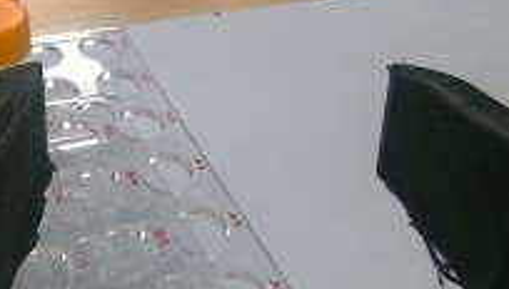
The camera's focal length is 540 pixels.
- Give me the depth of the point at (103, 41). Use m. No need to be exact.
- approximately 0.22 m
- how far is the point at (285, 38) from the point at (428, 80) in real life
Use m. No need to be exact.
- approximately 0.30 m
- Which of these is closer to the viewer: the point at (428, 80) or the point at (175, 252)?
- the point at (428, 80)
